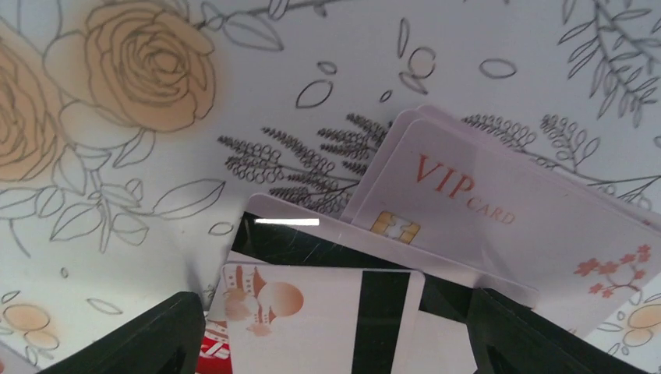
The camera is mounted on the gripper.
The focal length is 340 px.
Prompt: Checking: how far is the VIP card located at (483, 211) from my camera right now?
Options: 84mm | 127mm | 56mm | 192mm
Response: 84mm

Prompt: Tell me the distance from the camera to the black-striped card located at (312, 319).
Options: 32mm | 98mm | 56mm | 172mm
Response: 98mm

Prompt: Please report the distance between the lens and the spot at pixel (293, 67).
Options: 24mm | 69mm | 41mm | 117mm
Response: 69mm

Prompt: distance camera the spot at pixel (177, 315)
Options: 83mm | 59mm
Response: 83mm

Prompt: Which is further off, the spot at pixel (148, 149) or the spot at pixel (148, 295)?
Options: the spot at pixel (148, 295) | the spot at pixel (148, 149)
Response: the spot at pixel (148, 295)

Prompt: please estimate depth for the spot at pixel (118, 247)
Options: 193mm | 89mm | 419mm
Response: 89mm

